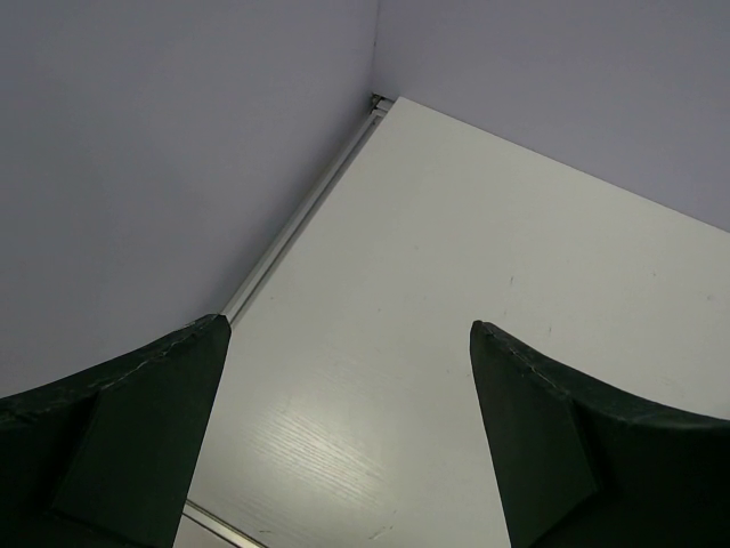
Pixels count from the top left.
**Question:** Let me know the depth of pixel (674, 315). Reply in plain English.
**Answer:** From where the picture was taken, pixel (674, 315) is about 62.7 centimetres away.

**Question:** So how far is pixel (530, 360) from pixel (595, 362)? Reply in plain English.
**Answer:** The Euclidean distance from pixel (530, 360) to pixel (595, 362) measures 55.4 centimetres.

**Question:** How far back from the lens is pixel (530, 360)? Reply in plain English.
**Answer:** The depth at pixel (530, 360) is 10.5 centimetres.

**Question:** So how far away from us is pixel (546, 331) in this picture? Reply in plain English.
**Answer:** The range from the camera to pixel (546, 331) is 59.9 centimetres.

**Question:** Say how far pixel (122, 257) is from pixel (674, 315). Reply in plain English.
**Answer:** The direct distance between pixel (122, 257) and pixel (674, 315) works out to 69.6 centimetres.

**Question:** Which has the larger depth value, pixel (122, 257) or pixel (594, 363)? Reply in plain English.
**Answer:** Of pixel (122, 257) and pixel (594, 363), the one with the larger depth is pixel (594, 363).

